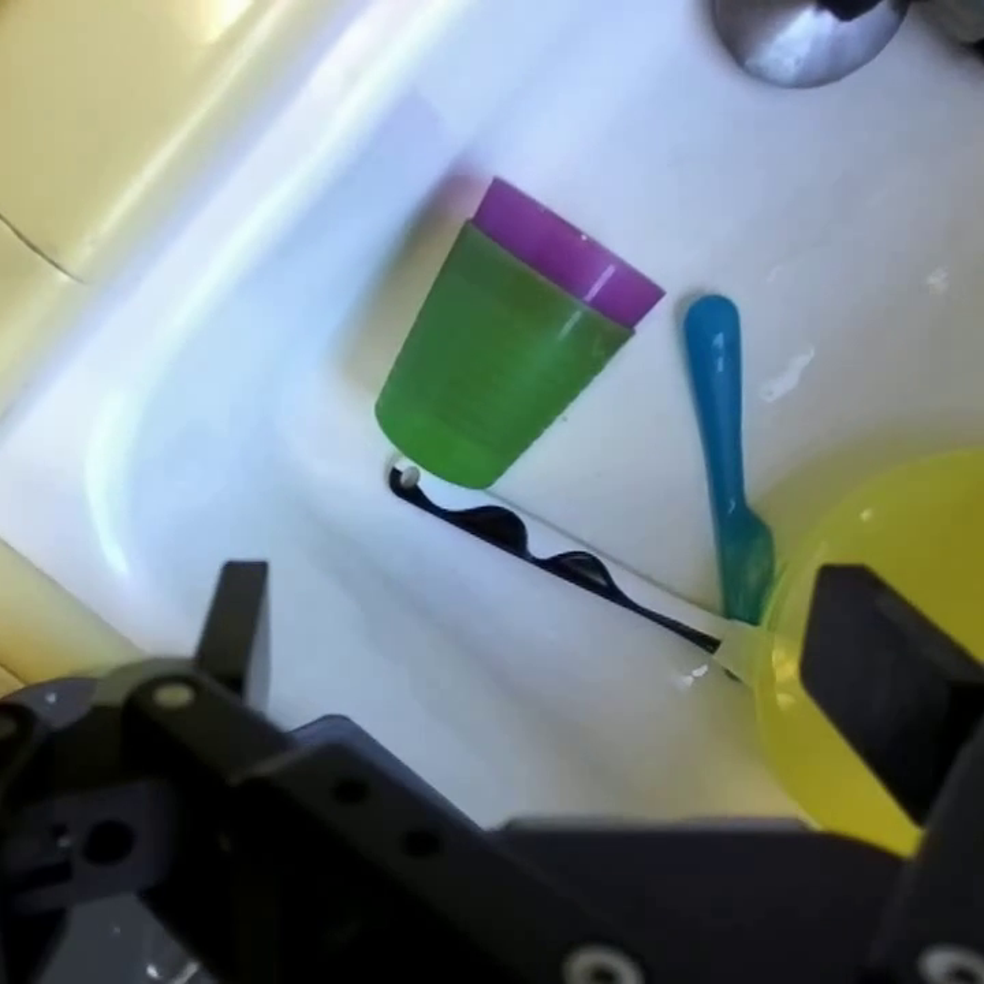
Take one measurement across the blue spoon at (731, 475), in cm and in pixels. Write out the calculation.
Real size: about 14.8 cm
Opposite edges: (705, 294), (753, 622)
Size in pixels = sqrt((753 - 705)^2 + (622 - 294)^2) = 331 px
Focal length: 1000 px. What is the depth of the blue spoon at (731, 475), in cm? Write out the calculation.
Distance from the camera = focal length * real size / size in pixels = 1000 * 14.8 / 331 = 44.7 cm
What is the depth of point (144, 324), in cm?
27.5
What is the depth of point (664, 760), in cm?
46.2
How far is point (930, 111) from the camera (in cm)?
39.2
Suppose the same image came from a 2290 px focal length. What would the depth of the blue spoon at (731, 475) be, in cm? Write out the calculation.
Distance from the camera = focal length * real size / size in pixels = 2290 * 14.8 / 331 = 102.4 cm
